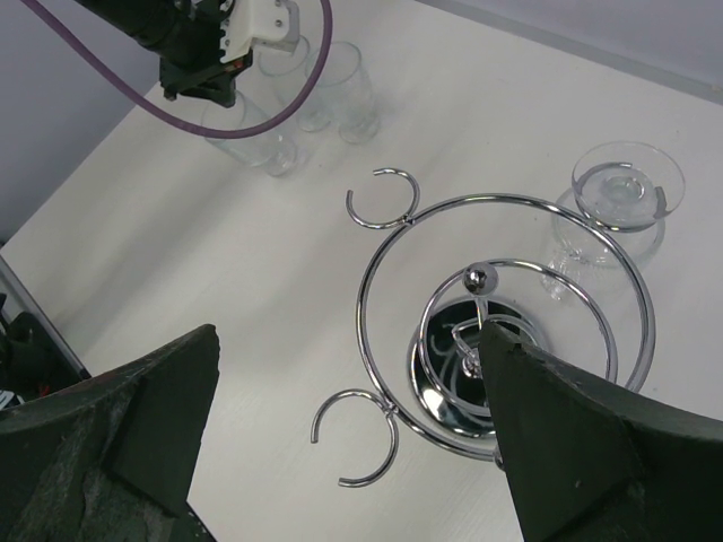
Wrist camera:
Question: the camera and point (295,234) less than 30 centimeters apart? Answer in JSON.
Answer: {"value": false}

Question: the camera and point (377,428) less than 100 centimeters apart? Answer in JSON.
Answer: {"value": true}

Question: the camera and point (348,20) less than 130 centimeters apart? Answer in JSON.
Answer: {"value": true}

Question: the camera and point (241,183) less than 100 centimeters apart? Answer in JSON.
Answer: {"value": true}

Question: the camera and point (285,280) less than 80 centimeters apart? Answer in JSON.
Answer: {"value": true}

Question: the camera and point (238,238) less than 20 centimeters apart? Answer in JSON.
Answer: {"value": false}

